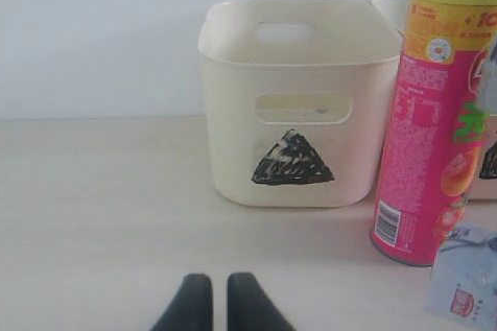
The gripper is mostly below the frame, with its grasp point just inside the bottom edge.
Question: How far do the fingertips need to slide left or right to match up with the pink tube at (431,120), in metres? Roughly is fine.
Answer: 0.14 metres right or so.

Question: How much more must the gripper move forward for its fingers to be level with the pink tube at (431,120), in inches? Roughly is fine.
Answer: Looks like 10 inches.

